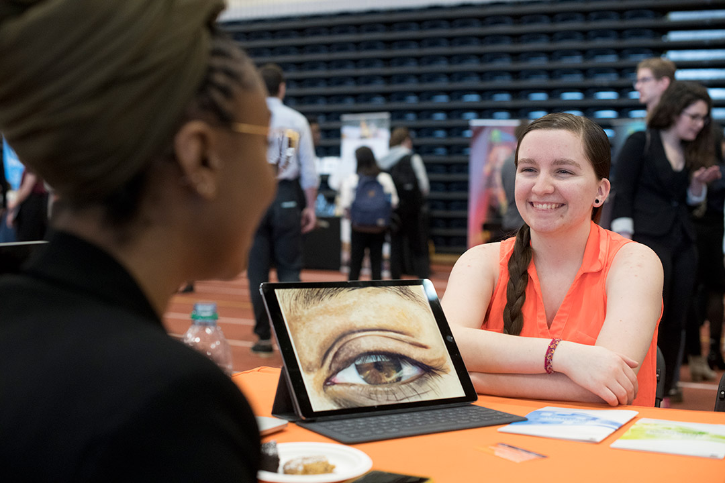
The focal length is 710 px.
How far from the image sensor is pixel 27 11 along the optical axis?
60cm

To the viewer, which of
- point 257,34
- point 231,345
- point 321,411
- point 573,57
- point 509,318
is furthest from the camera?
point 257,34

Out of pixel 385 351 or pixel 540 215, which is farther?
pixel 540 215

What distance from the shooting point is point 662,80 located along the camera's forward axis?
3803 millimetres

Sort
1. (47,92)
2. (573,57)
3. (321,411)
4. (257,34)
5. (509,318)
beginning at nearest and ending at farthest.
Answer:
(47,92) → (321,411) → (509,318) → (573,57) → (257,34)

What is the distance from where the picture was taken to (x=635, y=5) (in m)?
9.41

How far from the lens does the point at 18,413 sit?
518 mm

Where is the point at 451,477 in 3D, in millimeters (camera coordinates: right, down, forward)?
(132, 351, 1048)

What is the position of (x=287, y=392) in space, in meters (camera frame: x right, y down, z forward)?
(-0.14, 0.29, 1.35)

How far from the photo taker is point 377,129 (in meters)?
9.57

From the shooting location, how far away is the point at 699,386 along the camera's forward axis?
14.0 ft

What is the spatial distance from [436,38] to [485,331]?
9.62 meters

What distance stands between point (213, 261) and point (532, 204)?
1345 millimetres

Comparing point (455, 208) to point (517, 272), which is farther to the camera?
point (455, 208)

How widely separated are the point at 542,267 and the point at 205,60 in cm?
148

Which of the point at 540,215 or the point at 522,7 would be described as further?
the point at 522,7

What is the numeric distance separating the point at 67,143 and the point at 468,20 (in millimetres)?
10574

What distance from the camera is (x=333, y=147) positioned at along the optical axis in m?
11.4

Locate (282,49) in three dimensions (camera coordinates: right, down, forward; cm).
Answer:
(-133, -322, 1184)

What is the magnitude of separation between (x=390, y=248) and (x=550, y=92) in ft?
13.2

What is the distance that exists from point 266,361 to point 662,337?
2392 mm

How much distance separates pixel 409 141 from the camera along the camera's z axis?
24.2 ft

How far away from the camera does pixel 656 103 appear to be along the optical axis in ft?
12.4
